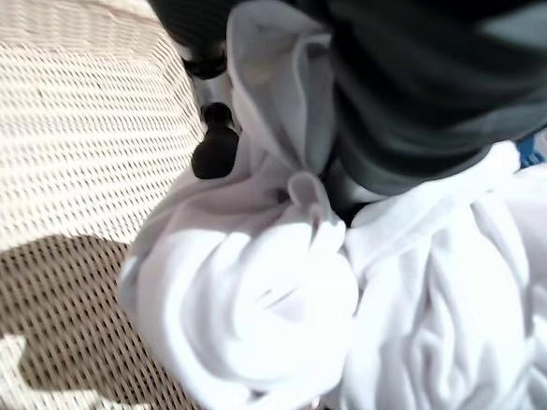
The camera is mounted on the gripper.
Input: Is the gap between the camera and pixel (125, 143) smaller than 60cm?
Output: yes
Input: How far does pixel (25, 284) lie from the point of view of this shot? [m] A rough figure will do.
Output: Pixel (25, 284) sits about 0.21m away.
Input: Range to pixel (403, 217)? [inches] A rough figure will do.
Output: Roughly 3in.
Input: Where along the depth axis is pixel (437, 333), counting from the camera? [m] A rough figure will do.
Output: I'd estimate 0.08m.
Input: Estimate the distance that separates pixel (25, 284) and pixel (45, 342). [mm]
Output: Just about 43mm.
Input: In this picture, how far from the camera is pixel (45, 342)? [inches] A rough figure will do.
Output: Looks like 8in.
